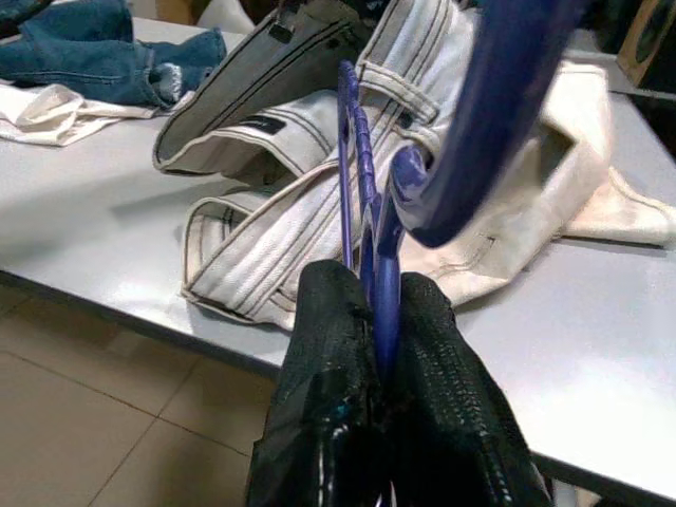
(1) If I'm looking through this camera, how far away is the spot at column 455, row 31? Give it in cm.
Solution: approx. 23.4 centimetres
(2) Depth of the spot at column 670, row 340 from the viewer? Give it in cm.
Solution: approx. 25.7 centimetres
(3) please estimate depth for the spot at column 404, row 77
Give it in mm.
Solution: approx. 231 millimetres
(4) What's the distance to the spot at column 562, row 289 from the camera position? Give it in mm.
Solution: approx. 284 millimetres
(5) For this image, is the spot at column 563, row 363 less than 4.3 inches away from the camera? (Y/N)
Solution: N
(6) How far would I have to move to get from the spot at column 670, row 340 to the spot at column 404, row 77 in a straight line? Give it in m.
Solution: approx. 0.224 metres
